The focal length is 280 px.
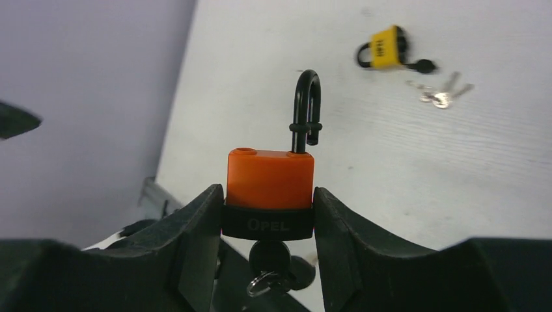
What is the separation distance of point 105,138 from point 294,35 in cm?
52.2

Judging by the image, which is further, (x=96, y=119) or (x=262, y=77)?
(x=96, y=119)

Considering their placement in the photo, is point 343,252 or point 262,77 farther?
point 262,77

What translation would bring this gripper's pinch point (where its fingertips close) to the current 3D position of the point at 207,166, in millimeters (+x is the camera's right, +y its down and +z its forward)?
(-144, 5, 474)

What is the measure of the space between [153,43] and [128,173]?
13.66 inches

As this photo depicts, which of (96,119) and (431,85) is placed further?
(96,119)

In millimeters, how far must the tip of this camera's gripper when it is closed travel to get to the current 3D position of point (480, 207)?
267

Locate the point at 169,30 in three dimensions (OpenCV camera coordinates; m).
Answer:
(-0.269, -0.323, 0.723)

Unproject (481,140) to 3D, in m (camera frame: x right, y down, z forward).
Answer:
(0.222, -0.016, 0.299)

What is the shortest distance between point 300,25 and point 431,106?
260 mm

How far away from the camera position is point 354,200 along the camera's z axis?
0.389 m

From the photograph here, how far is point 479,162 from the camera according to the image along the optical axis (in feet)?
0.981

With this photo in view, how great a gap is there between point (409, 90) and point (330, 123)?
0.380 ft

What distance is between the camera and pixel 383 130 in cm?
37.1

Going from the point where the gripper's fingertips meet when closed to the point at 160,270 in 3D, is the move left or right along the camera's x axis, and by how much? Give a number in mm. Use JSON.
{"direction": "left", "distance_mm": 21}

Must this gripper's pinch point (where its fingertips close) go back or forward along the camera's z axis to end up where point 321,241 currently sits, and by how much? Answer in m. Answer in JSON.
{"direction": "back", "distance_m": 0.034}

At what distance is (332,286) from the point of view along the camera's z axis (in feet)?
0.313

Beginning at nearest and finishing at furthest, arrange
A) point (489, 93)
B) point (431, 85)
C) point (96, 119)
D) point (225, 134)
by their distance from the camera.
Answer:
point (489, 93) → point (431, 85) → point (225, 134) → point (96, 119)

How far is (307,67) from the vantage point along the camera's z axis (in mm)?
461

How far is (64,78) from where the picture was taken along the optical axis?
0.599 metres

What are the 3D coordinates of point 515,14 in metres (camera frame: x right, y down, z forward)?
(0.250, -0.146, 0.289)

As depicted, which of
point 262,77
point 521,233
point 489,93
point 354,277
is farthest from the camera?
point 262,77

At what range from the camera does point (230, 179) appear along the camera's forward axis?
0.445 feet

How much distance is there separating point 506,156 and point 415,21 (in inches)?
7.65

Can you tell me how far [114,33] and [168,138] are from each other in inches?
10.66

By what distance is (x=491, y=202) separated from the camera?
0.290 meters

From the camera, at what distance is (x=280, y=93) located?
0.496 metres
